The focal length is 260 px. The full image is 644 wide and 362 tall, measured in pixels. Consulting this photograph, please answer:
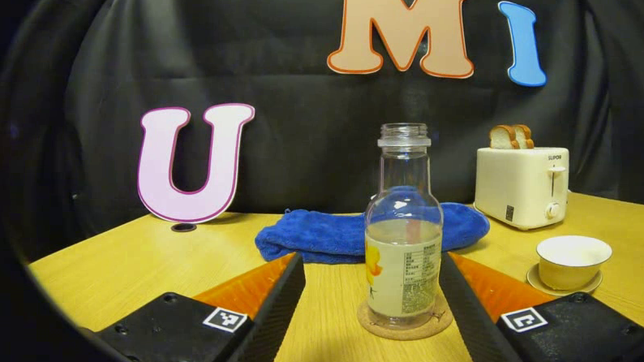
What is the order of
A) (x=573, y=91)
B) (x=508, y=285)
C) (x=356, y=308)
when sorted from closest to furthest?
(x=508, y=285)
(x=356, y=308)
(x=573, y=91)

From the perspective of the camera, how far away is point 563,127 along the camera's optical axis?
493mm

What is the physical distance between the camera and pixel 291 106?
531 mm

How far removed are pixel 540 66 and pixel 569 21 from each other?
223mm

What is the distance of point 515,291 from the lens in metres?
0.083

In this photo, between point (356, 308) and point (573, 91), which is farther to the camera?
point (573, 91)

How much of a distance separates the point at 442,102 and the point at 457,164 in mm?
171

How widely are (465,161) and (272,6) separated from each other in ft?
2.087

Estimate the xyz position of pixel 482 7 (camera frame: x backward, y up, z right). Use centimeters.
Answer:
(-43.1, 50.5, 39.7)

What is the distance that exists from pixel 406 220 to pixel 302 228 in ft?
0.819

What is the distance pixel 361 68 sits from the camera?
1.691ft

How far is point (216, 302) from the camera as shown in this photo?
98 millimetres

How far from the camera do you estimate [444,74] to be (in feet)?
1.639

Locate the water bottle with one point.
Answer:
(404, 238)

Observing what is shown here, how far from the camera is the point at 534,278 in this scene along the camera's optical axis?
0.646 ft

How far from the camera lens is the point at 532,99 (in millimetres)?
483

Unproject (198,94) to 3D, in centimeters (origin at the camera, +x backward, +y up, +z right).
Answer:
(-51.5, 20.5, -29.1)

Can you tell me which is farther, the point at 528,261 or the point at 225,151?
the point at 225,151
